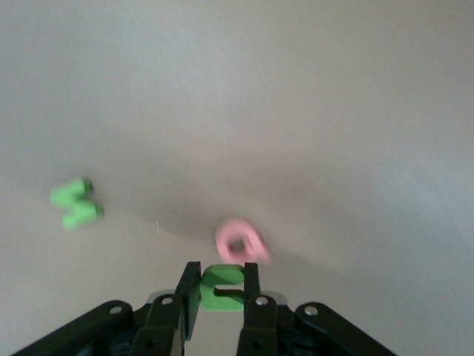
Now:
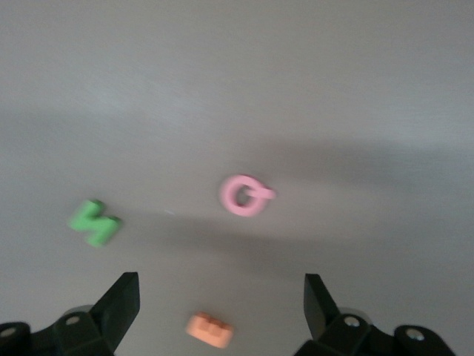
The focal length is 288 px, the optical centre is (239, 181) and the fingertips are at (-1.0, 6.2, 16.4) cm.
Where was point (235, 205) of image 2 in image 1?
[227, 249]
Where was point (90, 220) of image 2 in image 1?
[72, 200]
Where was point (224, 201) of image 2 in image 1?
[219, 241]
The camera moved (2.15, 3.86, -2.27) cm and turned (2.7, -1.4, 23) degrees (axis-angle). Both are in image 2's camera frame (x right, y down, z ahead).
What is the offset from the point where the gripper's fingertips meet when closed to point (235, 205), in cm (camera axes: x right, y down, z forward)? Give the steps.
Same point in image 1: (227, 249)
Lens distortion: small
Without the rotation = (227, 249) rotated by (-2.7, 1.4, -23) degrees = (264, 261)
Shift in y = 261 − 205 = 56 px
Pixels from centre = 261 − 181 = 80 px
Depth = (focal length × move down − pixels from centre × move ahead) / shift = (288 × 3.86 − 80 × (-2.27)) / 56 = (1111.68 − (-181.6)) / 56 = 1293.28 / 56 = 23.1 cm
Right of the camera = (x − centre x) × depth / focal length = (235 − 239) × 23.1 / 288 = -0.3 cm
Down from the camera = (y − centre y) × depth / focal length = (205 − 181) × 23.1 / 288 = 1.9 cm
From the fingertips = (right, down, depth) − fingertips = (-0.3, 1.9, 23.1) − (-1.0, 6.2, 16.4) = (0.7, -4.3, 6.7) cm
Would the fingertips close on that exact spot? no
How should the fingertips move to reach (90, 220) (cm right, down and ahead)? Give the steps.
Same point in image 1: (72, 200)
Lens distortion: small
Without the rotation = (72, 200) rotated by (-2.7, 1.4, -23) degrees = (103, 275)
Shift in y = 275 − 220 = 55 px
Pixels from centre = 275 − 181 = 94 px
Depth = (focal length × move down − pixels from centre × move ahead) / shift = (288 × 3.86 − 94 × (-2.27)) / 55 = (1111.68 − (-213.38)) / 55 = 1325.06 / 55 = 24.1 cm
Right of the camera = (x − centre x) × depth / focal length = (90 − 239) × 24.1 / 288 = -12.5 cm
Down from the camera = (y − centre y) × depth / focal length = (220 − 181) × 24.1 / 288 = 3.3 cm
From the fingertips = (right, down, depth) − fingertips = (-12.5, 3.3, 24.1) − (-1.0, 6.2, 16.4) = (-11.5, -2.9, 7.7) cm
Would the fingertips close on that exact spot? no
